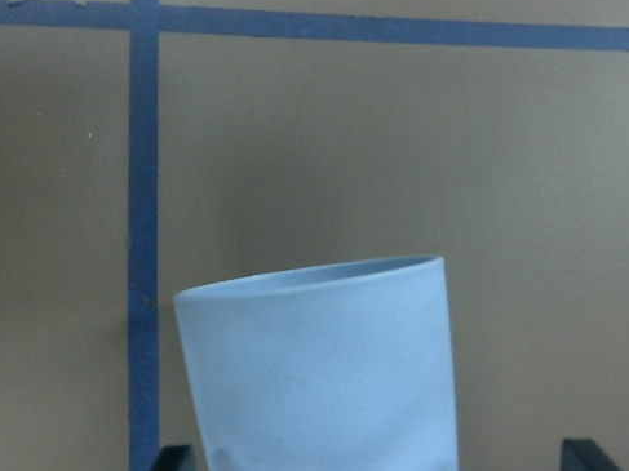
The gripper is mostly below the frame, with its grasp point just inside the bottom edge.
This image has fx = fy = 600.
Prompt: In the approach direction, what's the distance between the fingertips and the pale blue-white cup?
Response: 3.1cm

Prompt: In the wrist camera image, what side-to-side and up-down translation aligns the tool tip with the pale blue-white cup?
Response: Left: 1.5cm and up: 1.5cm

